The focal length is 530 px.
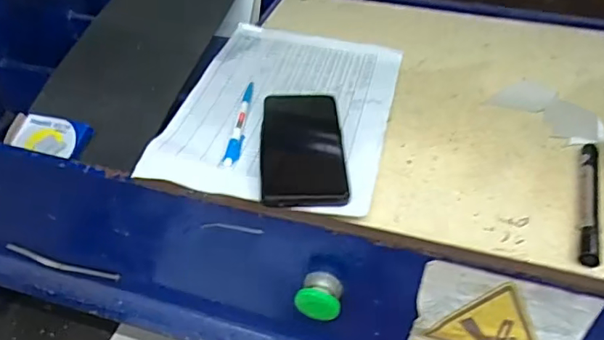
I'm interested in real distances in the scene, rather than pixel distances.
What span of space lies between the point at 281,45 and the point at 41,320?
0.51m

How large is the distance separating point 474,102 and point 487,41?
0.407 feet

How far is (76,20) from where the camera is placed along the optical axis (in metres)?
0.77

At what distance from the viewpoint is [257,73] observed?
605mm

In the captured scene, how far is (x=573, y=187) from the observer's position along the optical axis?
46.5cm

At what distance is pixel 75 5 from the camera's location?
78.6 cm

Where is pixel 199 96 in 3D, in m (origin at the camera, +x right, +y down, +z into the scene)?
(-0.110, -0.079, 0.572)

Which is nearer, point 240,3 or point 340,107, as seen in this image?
point 340,107

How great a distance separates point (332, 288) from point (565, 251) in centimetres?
19.0

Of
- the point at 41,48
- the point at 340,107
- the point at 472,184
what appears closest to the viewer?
the point at 472,184

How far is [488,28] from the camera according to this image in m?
0.67

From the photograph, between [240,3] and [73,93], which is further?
[240,3]

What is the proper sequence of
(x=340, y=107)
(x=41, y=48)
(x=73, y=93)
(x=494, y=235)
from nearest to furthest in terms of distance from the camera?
(x=494, y=235) → (x=340, y=107) → (x=73, y=93) → (x=41, y=48)

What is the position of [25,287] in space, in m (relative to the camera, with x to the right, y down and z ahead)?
(-0.332, 0.141, 0.639)

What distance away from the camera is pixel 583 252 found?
40.3 centimetres

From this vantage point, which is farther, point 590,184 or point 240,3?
point 240,3

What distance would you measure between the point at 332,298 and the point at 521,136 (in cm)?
24.4

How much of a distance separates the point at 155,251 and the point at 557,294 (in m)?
0.38

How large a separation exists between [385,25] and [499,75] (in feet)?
0.55

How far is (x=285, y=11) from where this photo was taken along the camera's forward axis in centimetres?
72.6

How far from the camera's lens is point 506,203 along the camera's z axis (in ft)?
1.49

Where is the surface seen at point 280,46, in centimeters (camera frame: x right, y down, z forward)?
(-2.6, -14.8, 64.2)

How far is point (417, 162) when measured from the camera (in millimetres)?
495
